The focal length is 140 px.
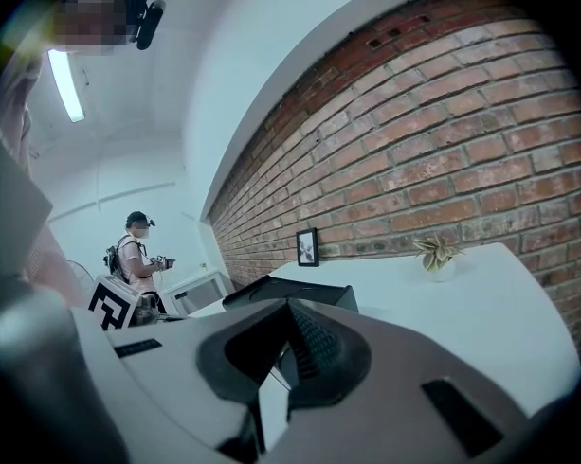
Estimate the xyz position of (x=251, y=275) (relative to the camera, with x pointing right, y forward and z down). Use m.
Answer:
(-0.354, 1.250, 0.393)

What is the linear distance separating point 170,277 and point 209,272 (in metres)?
1.02

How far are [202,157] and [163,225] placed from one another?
132.1 centimetres

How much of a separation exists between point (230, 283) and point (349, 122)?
2.27 metres

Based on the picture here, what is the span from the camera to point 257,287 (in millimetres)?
335

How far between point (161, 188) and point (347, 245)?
252.3cm

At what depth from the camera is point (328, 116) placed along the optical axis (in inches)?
15.22

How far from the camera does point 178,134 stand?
1.83 m

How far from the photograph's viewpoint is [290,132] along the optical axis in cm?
51.3

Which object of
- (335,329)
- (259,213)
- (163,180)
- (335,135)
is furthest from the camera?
(163,180)

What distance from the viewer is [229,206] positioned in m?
1.19

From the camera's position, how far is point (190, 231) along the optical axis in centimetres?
185.4

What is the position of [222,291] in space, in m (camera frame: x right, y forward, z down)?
(-0.666, 1.265, 0.580)

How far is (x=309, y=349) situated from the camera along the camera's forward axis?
7.6 centimetres

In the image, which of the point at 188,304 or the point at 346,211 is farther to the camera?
the point at 188,304

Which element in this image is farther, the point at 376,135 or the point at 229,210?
the point at 229,210

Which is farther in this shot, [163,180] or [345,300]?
[163,180]

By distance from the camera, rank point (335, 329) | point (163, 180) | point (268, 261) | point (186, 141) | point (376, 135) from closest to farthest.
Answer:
point (335, 329)
point (376, 135)
point (268, 261)
point (186, 141)
point (163, 180)

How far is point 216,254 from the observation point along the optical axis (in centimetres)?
195.9

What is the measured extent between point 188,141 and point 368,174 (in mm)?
2122

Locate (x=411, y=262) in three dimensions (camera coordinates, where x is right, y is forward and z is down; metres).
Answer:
(0.310, 0.297, 0.079)

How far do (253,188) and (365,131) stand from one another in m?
0.66

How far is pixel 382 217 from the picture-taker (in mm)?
369
